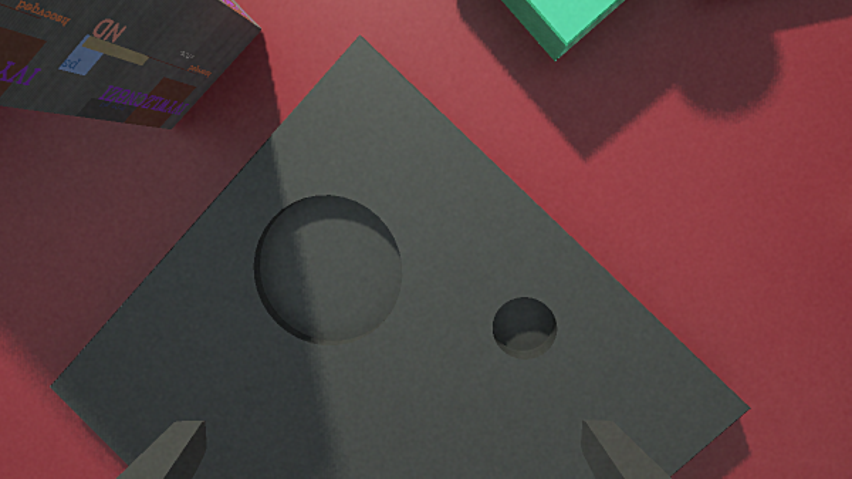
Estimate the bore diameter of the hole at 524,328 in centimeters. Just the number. 1.7
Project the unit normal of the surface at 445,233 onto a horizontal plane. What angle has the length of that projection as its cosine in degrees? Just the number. 90
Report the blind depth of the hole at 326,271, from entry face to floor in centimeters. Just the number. 0.5
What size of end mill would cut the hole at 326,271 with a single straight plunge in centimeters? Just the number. 4.1
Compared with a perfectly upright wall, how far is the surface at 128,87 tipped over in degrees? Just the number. 0
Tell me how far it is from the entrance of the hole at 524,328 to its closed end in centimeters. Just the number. 0.7
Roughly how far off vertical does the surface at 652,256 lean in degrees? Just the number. 90
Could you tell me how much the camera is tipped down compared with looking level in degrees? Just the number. 82
